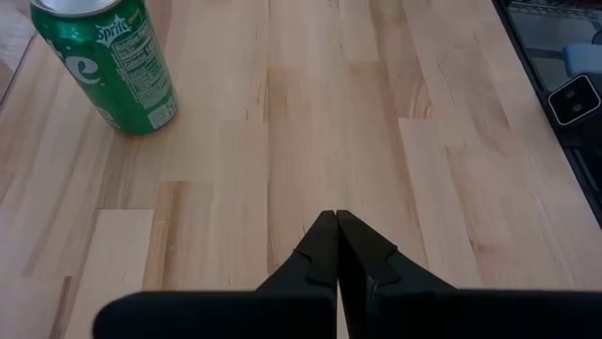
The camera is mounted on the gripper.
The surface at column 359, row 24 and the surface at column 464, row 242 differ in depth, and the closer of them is the surface at column 464, row 242.
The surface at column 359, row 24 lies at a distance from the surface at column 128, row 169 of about 12.5in.
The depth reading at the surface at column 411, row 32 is 15.6in.
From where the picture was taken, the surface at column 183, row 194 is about 10.2in away.
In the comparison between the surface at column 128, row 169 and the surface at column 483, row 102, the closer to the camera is the surface at column 128, row 169.
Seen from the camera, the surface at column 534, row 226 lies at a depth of 11.7in.
